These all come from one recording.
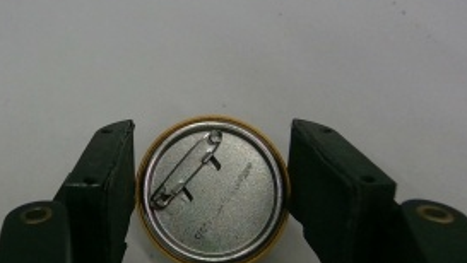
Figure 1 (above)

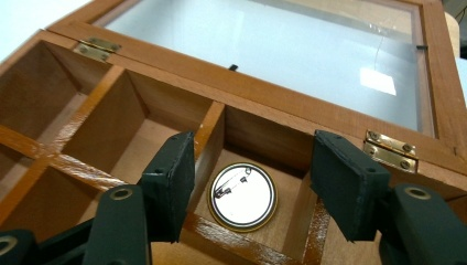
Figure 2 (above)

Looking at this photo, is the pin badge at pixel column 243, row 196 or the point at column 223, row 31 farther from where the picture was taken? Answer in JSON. {"estimate": "point at column 223, row 31"}
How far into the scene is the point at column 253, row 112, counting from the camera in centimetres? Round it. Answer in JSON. {"estimate_cm": 12}
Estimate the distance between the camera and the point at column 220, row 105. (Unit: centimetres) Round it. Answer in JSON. {"estimate_cm": 13}
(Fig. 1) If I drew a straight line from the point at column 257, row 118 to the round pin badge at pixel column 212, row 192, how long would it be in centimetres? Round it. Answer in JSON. {"estimate_cm": 6}
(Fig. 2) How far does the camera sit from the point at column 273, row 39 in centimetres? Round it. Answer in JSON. {"estimate_cm": 22}
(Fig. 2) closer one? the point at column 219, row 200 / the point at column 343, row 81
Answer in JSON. {"estimate": "point at column 219, row 200"}
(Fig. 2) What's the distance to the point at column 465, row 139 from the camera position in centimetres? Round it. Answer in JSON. {"estimate_cm": 12}
